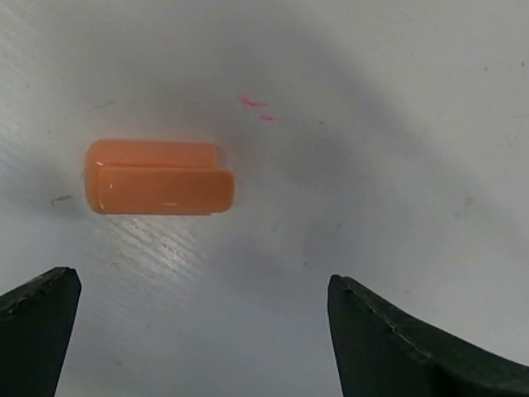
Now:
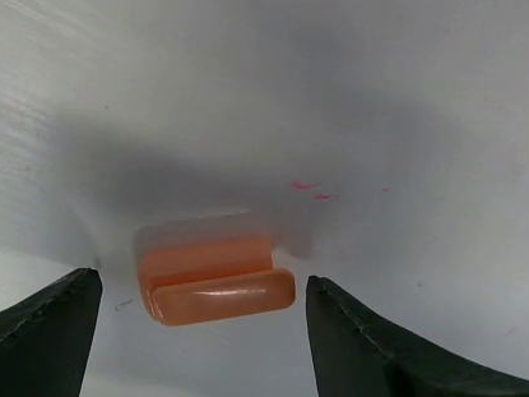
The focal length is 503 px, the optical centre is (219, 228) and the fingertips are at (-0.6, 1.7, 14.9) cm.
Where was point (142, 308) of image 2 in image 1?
[82, 199]
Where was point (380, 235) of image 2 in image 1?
[313, 167]
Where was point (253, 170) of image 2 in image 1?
[211, 76]
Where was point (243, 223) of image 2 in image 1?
[194, 130]
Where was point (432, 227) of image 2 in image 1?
[357, 168]
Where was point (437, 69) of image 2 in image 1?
[376, 16]
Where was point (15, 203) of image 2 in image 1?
out of view
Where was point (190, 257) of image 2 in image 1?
[140, 151]
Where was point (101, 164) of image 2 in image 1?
[71, 41]
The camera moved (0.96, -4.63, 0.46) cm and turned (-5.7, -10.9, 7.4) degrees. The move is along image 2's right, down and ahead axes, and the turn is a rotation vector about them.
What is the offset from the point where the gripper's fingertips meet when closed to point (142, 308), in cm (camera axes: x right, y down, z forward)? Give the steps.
In image 1: (82, 199)
Lens distortion: small
Corrected for the turn = (82, 199) rotated by (5.7, 10.9, -7.4) degrees = (174, 162)
Parallax in y = 162 - 308 = -146 px
Pixels from centre = 162 - 228 = -66 px
Depth = (focal length * move down - pixels from centre * move ahead) / parallax = (503 * (-4.63) - (-66) * 0.46) / (-146) = (-2328.89 - (-30.36)) / (-146) = -2298.53 / (-146) = 15.7 cm
Right of the camera = (x - centre x) * depth / focal length = (142 - 219) * 15.7 / 503 = -2.4 cm
Down from the camera = (y - centre y) * depth / focal length = (308 - 228) * 15.7 / 503 = 2.5 cm
From the fingertips = (right, down, depth) - fingertips = (-2.4, 2.5, 15.7) - (-0.6, 1.7, 14.9) = (-1.8, 0.8, 0.8) cm
Would the fingertips close on that exact spot? maybe
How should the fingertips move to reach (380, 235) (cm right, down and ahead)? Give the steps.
In image 1: (313, 167)
Lens distortion: small
Corrected for the turn = (313, 167) rotated by (5.7, 10.9, -7.4) degrees = (407, 91)
Parallax in y = 91 - 235 = -144 px
Pixels from centre = 91 - 228 = -137 px
Depth = (focal length * move down - pixels from centre * move ahead) / parallax = (503 * (-4.63) - (-137) * 0.46) / (-144) = (-2328.89 - (-63.02)) / (-144) = -2265.87 / (-144) = 15.7 cm
Right of the camera = (x - centre x) * depth / focal length = (380 - 219) * 15.7 / 503 = 5.0 cm
Down from the camera = (y - centre y) * depth / focal length = (235 - 228) * 15.7 / 503 = 0.2 cm
From the fingertips = (right, down, depth) - fingertips = (5.0, 0.2, 15.7) - (-0.6, 1.7, 14.9) = (5.6, -1.5, 0.8) cm
Would the fingertips close on that exact spot? no
